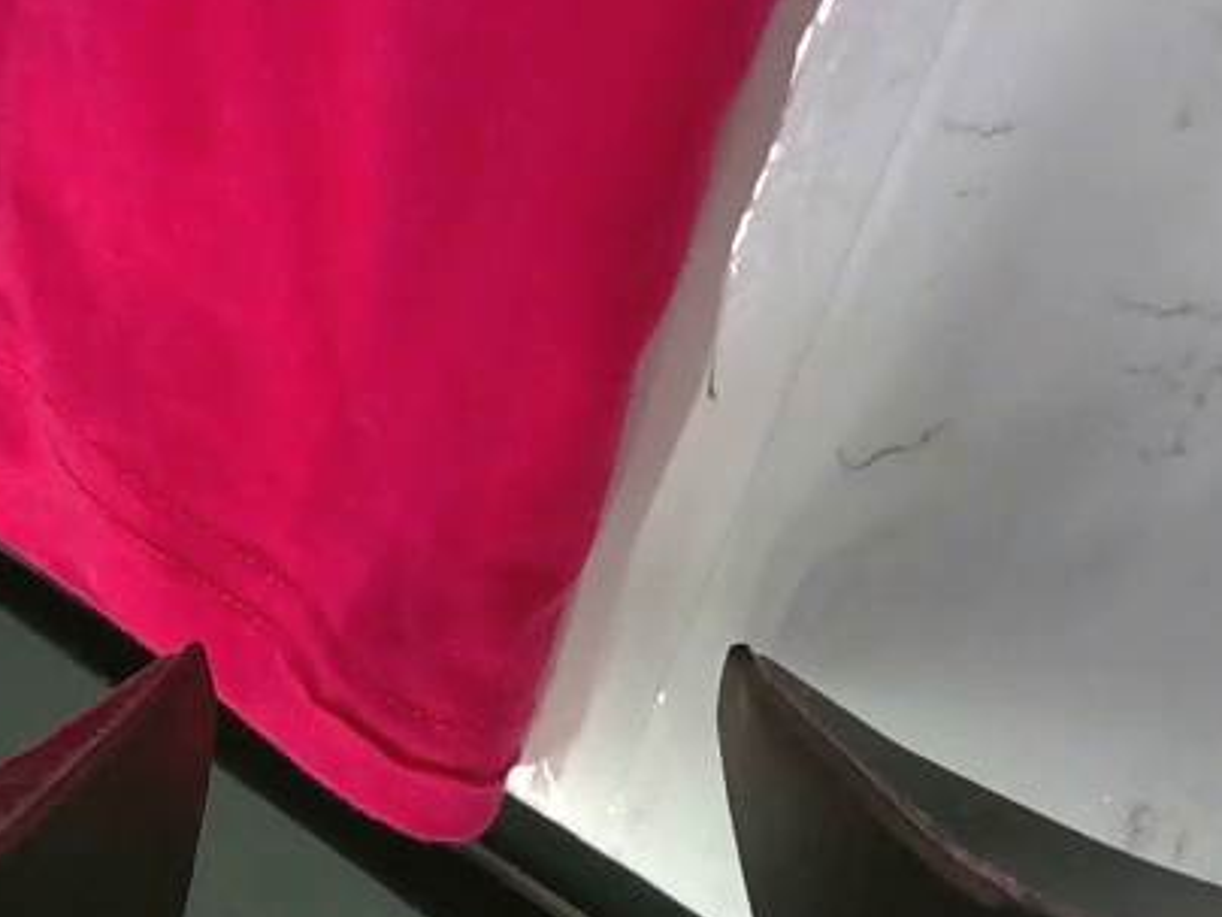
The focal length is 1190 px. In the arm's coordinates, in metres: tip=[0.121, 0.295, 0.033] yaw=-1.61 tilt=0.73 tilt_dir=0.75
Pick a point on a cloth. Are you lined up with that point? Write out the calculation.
Cloth: at (279, 122)
Spot straight below the gripper: (497, 655)
Offset right in the picture ≈ -0.035 m
Offset up in the picture ≈ 0.066 m
Picture right, in the arm's axes = (cos(yaw), sin(yaw)) = (cos(-1.61), sin(-1.61)) = (-0.039, -0.999)
Picture up, in the arm's axes = (-sin(yaw), cos(yaw)) = (0.999, -0.039)
Move = offset right · picture right + offset up · picture up = -0.035 · (-0.039, -0.999) + 0.066 · (0.999, -0.039) = (0.067, 0.032) m
New position = tip + move = (0.121, 0.295) + (0.067, 0.032) = (0.188, 0.327) m
Length of the move = √(0.067² + 0.032²) = 0.074 m
Lined up (within 0.02 m)? 0.074 ≥ 0.02, so no
